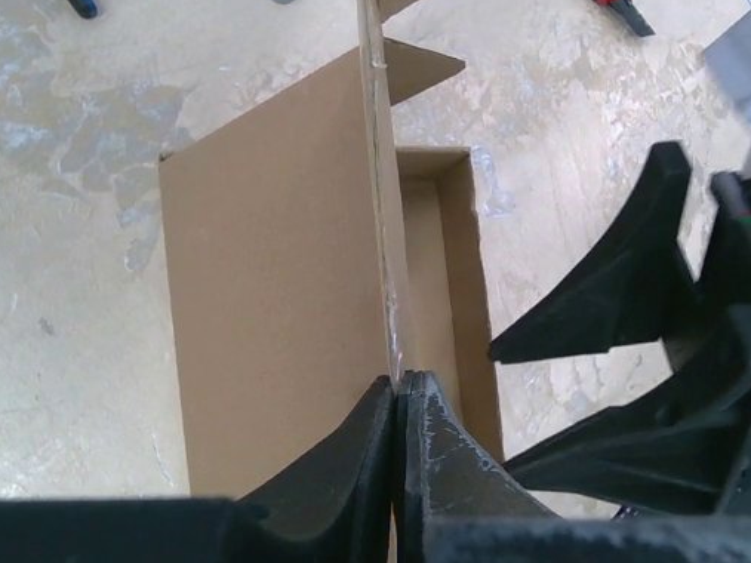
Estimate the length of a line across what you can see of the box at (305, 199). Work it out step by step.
True size ~ 19.8 cm
Opposite edges: (161, 190), (473, 211)
Size in the image = sqrt((473 - 161)**2 + (211 - 190)**2) = 313 px
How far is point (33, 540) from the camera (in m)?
0.033
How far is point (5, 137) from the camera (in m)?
0.348
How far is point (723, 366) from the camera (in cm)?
19.0
